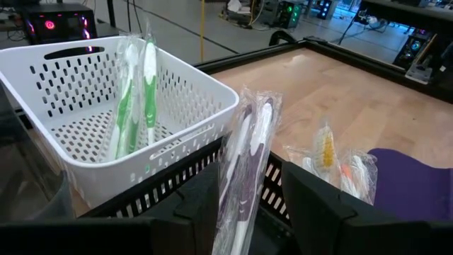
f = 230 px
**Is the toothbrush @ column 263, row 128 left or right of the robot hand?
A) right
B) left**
A

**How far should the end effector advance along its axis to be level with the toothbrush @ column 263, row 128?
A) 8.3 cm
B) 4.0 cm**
A

